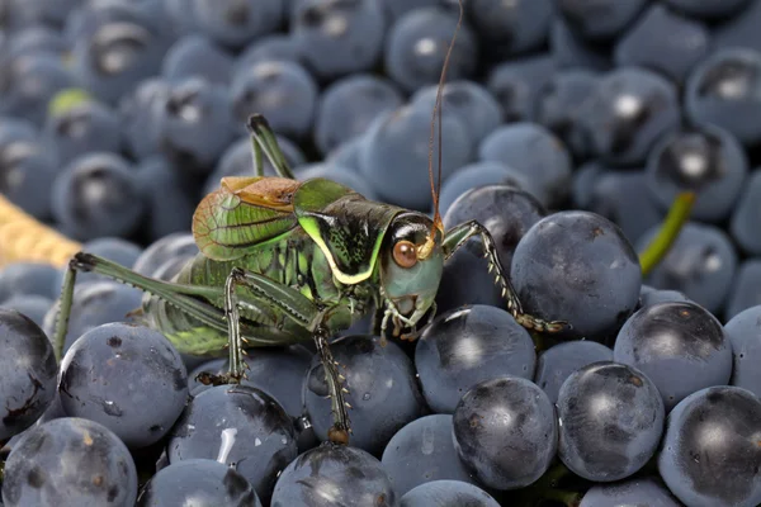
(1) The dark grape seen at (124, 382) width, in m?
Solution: 0.012 m
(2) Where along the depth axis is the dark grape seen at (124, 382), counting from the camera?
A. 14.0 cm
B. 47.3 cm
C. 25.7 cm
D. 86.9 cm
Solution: A
